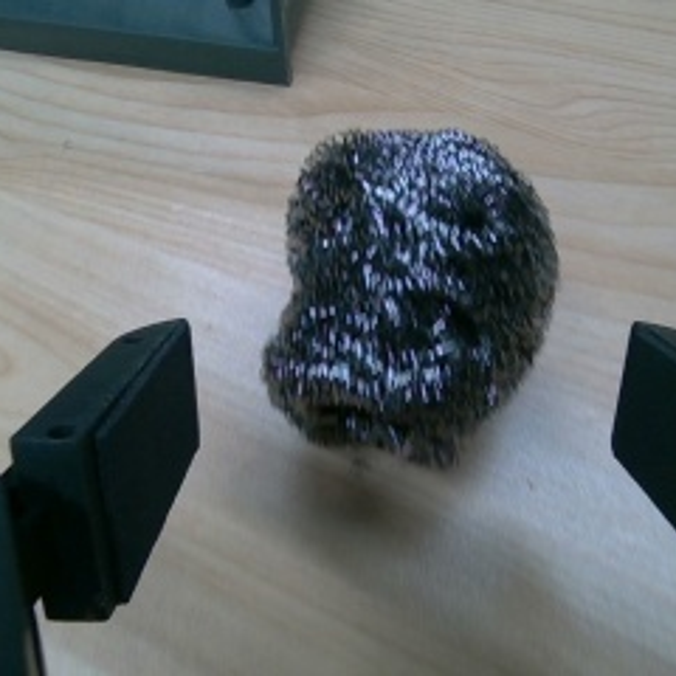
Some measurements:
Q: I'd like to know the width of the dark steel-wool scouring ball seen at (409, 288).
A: About 5.0 centimetres
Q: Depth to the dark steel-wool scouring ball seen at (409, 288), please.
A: About 10.2 centimetres
